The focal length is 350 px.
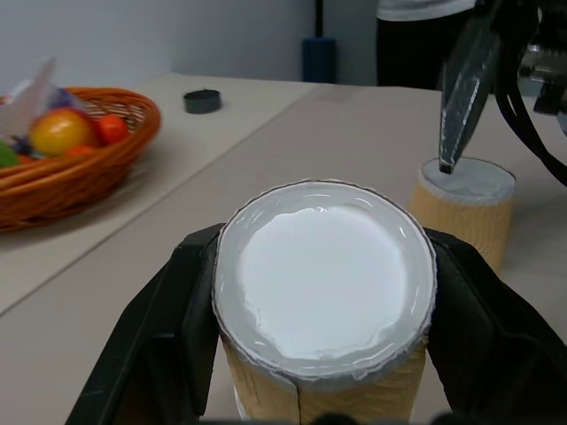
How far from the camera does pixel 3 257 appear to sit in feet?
0.90

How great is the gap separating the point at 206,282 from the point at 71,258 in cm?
24.9

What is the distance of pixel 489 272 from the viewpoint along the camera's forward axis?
0.07m

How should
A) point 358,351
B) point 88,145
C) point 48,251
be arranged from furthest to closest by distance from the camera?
point 88,145 > point 48,251 > point 358,351

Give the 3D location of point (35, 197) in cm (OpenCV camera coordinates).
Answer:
(-19.4, -1.3, 26.8)

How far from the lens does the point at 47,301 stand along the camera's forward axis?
0.24 meters

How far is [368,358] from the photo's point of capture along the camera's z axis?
6.4 cm

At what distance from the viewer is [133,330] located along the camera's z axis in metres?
0.06

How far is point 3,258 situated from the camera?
0.28 metres

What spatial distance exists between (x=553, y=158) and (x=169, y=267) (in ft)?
0.78

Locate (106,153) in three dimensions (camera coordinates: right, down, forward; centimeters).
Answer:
(-14.9, -5.1, 29.0)

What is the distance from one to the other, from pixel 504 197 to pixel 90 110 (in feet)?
1.49

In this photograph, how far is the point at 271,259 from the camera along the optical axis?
79 millimetres

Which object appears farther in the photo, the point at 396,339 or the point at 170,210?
the point at 170,210

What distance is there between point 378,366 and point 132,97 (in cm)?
44.5

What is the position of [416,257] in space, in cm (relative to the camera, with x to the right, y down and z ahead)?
(2.9, 0.9, 7.5)

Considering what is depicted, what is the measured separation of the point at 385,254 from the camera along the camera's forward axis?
0.08 metres

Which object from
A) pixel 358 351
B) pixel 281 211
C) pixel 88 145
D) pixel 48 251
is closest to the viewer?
pixel 358 351

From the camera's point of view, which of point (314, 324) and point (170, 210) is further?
point (170, 210)

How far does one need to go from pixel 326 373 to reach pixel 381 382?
0.01 metres

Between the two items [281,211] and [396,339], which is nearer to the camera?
[396,339]

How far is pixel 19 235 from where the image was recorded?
0.30 m

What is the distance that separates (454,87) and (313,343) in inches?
3.74
